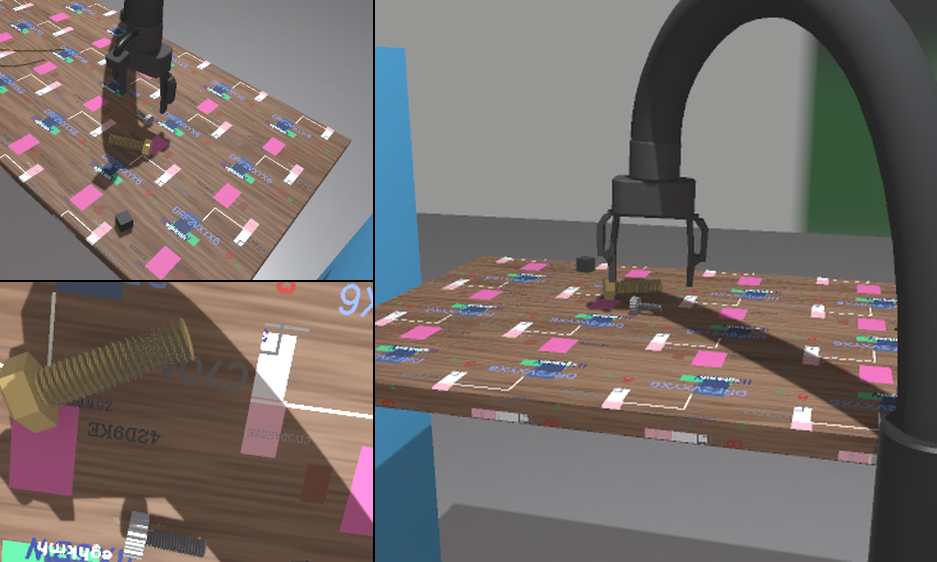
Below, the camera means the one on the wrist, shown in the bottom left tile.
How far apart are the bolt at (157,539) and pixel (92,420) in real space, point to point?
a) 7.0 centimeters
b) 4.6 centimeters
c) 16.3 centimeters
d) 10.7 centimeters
a
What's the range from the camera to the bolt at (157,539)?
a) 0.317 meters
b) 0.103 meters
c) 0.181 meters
c
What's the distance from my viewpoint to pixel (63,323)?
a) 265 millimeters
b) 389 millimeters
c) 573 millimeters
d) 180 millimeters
d
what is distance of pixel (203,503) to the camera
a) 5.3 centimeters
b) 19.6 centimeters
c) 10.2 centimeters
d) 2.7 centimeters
b
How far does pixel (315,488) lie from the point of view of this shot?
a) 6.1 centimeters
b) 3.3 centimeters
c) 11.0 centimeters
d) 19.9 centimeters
d
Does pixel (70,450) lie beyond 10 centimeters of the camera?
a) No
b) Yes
b
